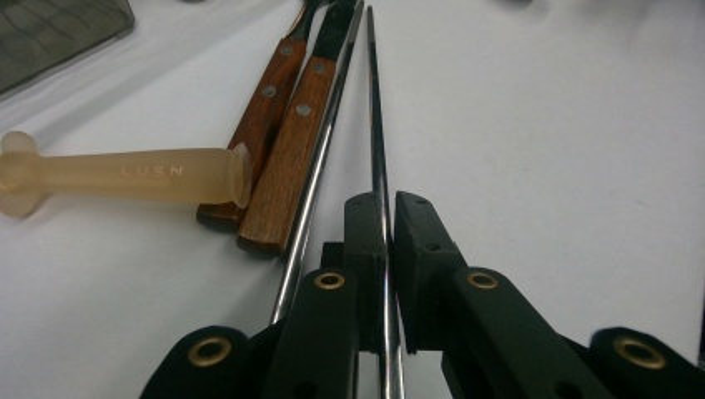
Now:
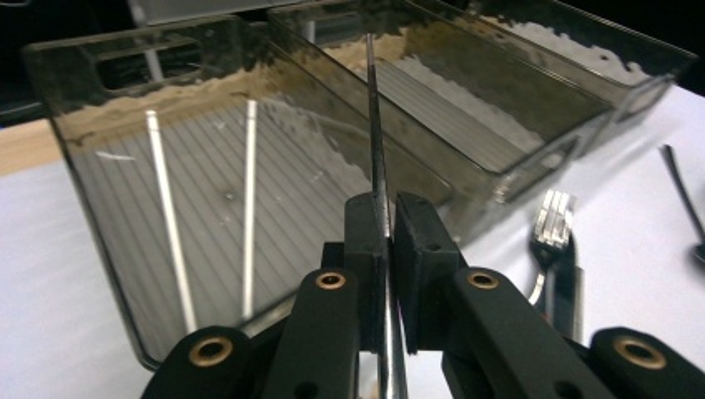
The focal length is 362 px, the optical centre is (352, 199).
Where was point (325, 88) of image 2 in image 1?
out of view
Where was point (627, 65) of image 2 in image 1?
out of view
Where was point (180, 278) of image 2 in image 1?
out of view
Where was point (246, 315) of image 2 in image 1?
out of view
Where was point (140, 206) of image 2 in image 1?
out of view
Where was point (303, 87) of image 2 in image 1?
out of view
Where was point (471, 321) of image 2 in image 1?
on the gripper
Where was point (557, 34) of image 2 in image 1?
out of view
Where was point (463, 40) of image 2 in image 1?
out of view
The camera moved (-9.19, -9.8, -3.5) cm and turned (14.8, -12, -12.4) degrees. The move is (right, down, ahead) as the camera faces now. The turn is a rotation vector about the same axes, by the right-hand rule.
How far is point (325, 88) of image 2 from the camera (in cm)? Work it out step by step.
Same point in image 1: out of view, so can't triangulate
Estimated depth ≈ 24.9 cm
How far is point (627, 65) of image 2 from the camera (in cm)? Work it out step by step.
Same point in image 1: out of view, so can't triangulate
Estimated depth ≈ 40.0 cm
